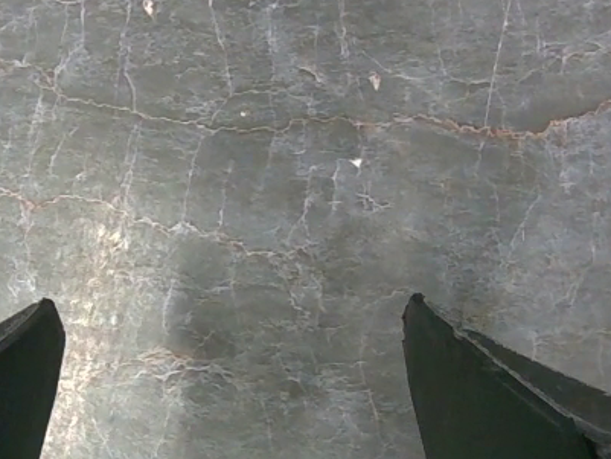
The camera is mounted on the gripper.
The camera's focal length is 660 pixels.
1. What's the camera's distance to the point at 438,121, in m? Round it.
I'd estimate 0.19 m.
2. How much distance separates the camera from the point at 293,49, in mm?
The camera is 197 mm from the point at 293,49.
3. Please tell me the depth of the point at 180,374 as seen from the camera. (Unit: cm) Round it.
About 19 cm from the camera.
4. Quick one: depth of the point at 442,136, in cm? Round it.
19 cm or so.
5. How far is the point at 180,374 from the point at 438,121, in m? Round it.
They're about 0.11 m apart.
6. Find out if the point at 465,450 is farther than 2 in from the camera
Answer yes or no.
Yes.
